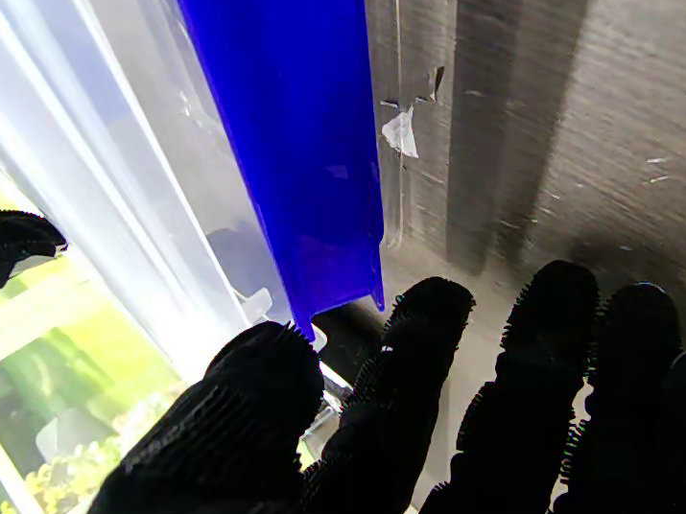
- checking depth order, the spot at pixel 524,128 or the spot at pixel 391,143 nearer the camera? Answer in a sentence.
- The spot at pixel 524,128 is closer.
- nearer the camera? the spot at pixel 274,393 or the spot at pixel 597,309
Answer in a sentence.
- The spot at pixel 274,393 is nearer.
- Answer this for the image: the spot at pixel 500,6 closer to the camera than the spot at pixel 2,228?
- Yes
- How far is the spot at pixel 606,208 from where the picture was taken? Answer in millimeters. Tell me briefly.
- About 99 mm from the camera.
